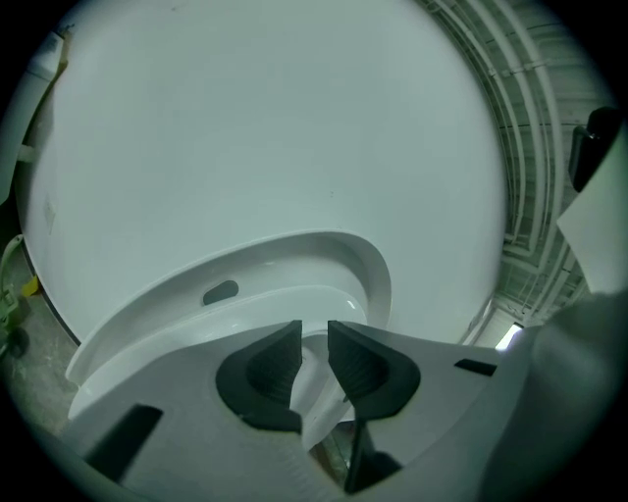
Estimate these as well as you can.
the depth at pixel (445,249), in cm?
Approximately 40.0 centimeters.
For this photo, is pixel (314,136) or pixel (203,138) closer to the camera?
Pixel (203,138).
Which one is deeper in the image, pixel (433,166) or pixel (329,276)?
Pixel (433,166).
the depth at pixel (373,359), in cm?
Approximately 6.2 centimeters.
